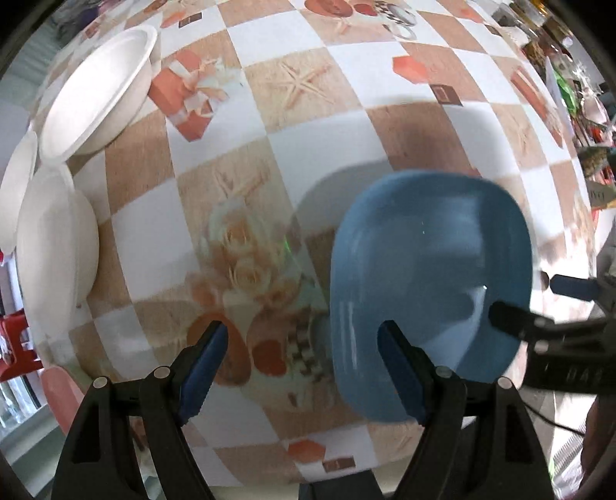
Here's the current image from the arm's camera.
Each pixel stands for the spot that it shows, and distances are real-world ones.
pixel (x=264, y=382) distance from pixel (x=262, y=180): 5.1 in
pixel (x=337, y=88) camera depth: 5.0 in
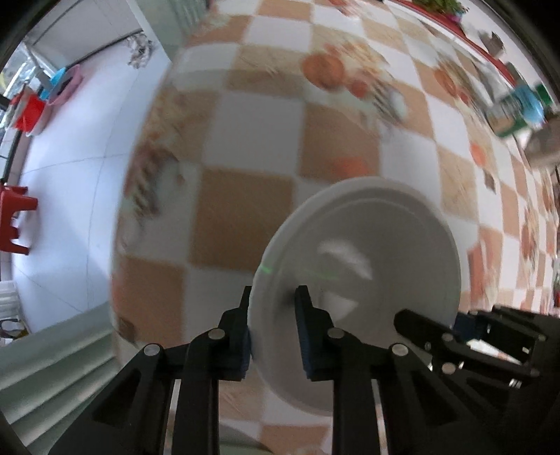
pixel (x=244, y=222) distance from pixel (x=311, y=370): 3.5 in
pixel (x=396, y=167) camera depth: 5.2 in
